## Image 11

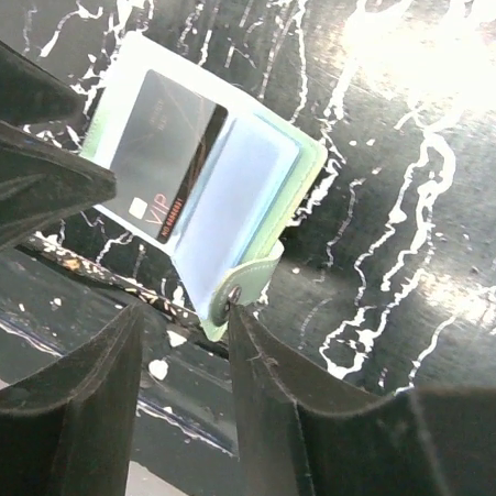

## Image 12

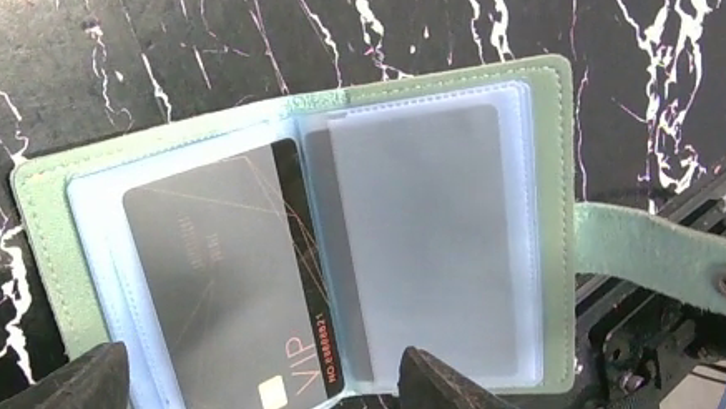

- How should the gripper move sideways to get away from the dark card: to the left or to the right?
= right
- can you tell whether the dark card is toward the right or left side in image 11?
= left
